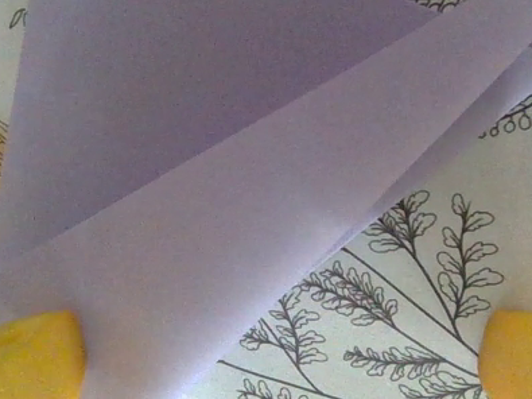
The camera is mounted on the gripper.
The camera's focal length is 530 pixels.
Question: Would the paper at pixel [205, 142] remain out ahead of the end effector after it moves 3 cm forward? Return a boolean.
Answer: false

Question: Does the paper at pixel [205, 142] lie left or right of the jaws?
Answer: left

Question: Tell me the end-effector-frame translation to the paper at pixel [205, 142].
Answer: 1.5 cm to the left / 3.1 cm up / 1.5 cm forward

